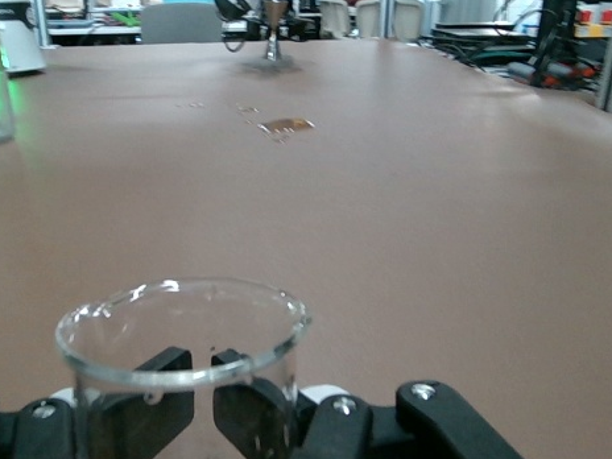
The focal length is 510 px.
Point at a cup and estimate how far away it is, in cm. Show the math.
Pixel: (226, 385)
Edge pixels: (75, 381), (294, 381)
Span in pixels = 294 - 75 = 219 px
Real span: about 4.5 cm
Distance from the camera = focal length * real span / span in pixels = 510 * 4.5 / 219 = 10.5 cm
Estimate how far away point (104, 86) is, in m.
0.968
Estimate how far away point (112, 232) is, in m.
0.368
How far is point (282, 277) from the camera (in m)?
0.307
